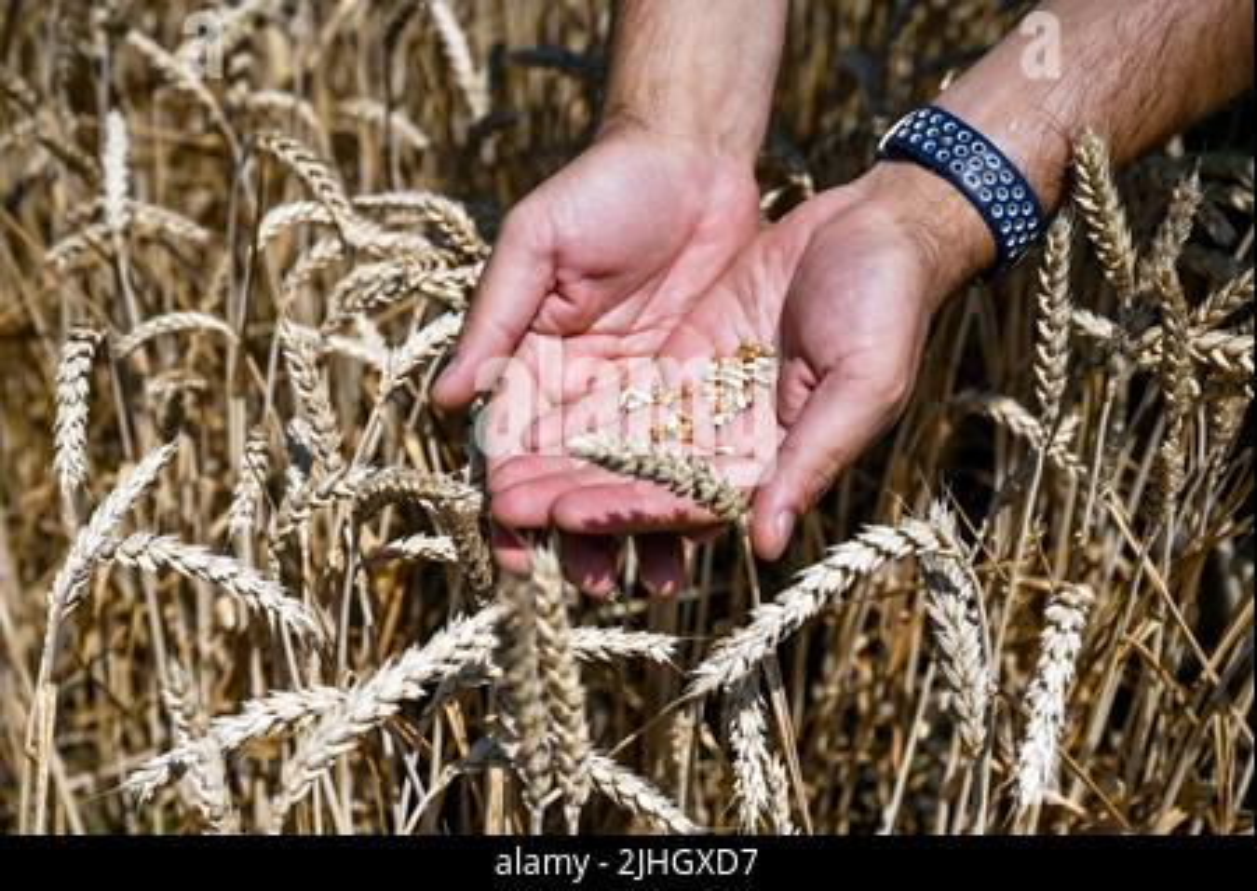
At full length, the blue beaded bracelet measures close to 70 millimeters.
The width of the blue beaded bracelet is 22 millimeters.
